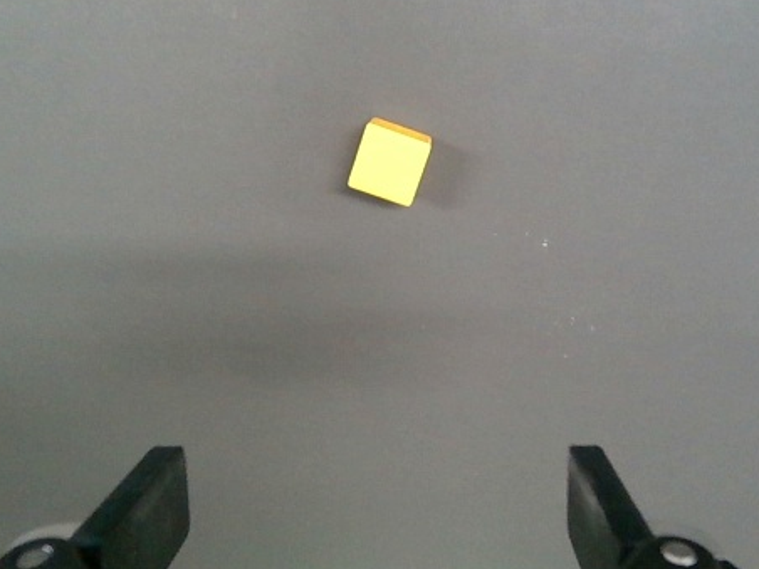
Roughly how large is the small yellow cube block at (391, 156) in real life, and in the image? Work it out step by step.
Physical size ~ 5.6 cm
Edge pixels: (378, 197), (402, 126)
Apparent size = sqrt((402 - 378)**2 + (197 - 126)**2) = 75 px
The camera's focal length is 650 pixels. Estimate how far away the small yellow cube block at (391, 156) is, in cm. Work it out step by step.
Distance = focal length * physical size / apparent size = 650 * 5.6 / 75 = 48.5 cm
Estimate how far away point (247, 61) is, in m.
0.516
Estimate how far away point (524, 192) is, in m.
0.537
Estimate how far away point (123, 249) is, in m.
0.560
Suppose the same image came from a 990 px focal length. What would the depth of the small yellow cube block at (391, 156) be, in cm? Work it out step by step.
Distance = focal length * physical size / apparent size = 990 * 5.6 / 75 = 73.9 cm
